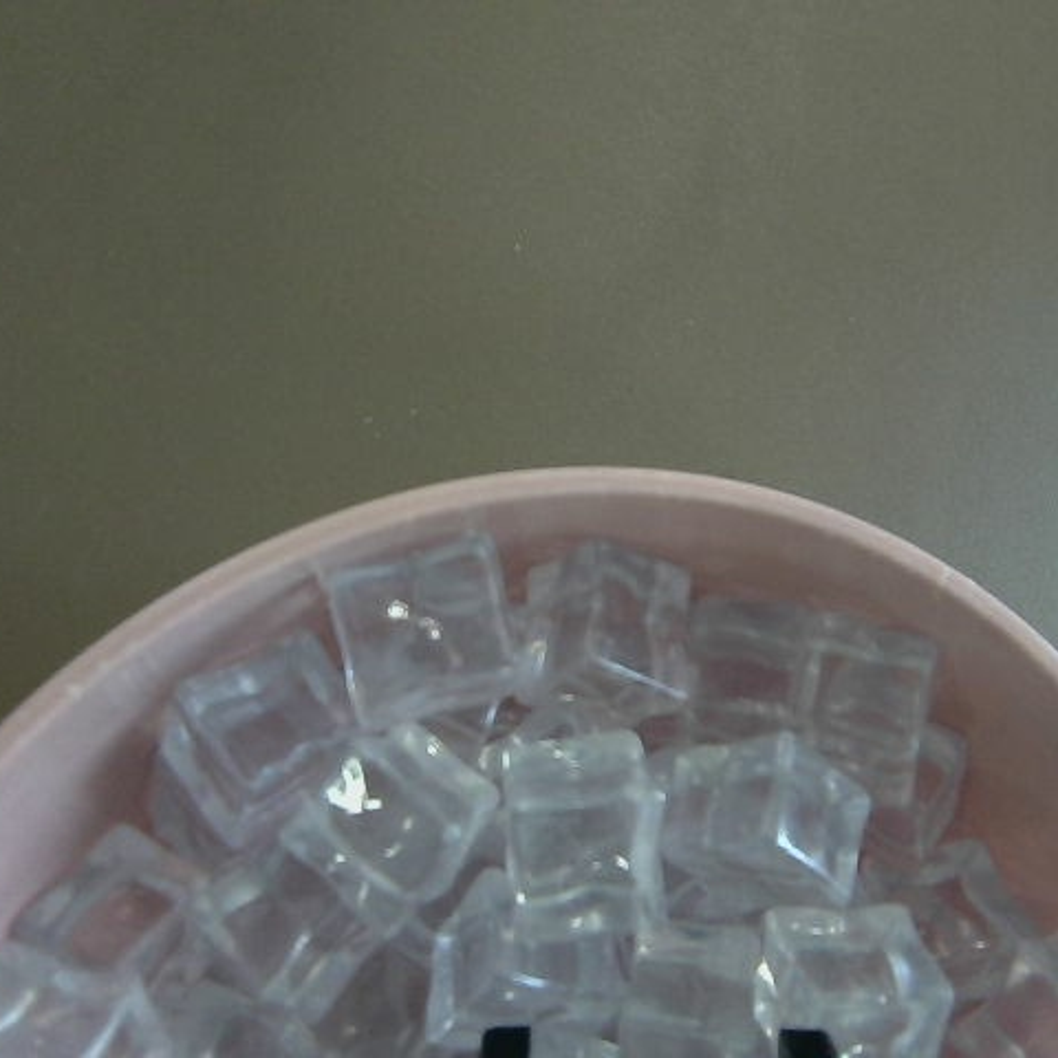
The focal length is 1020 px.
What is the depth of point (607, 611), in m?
0.162
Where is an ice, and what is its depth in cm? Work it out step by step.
Position in the image: (854, 975)
Edges: (757, 980), (944, 980)
Size in pixels = 944 - 757 = 187 px
Real size ≈ 2.9 cm
Distance from the camera = focal length × real size / size in pixels = 1020 × 2.9 / 187 = 15.8 cm
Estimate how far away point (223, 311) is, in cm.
22.2
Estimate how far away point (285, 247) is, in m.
0.226
